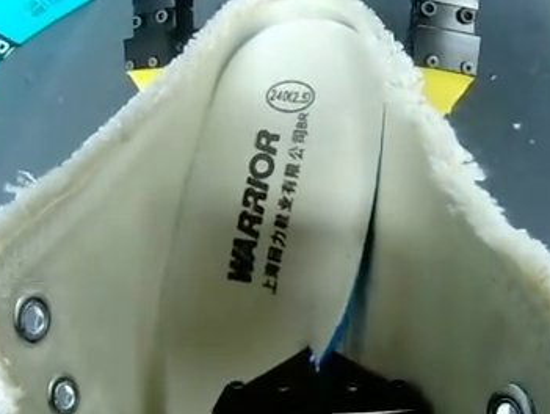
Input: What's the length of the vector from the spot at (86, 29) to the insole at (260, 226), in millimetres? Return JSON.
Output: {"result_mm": 240}
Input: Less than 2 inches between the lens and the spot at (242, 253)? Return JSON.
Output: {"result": false}
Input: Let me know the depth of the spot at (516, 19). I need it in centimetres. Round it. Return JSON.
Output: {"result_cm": 13}
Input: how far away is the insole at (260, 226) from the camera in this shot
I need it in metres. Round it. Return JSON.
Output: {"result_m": 0.10}
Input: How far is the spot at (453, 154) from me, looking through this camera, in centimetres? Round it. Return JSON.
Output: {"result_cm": 7}
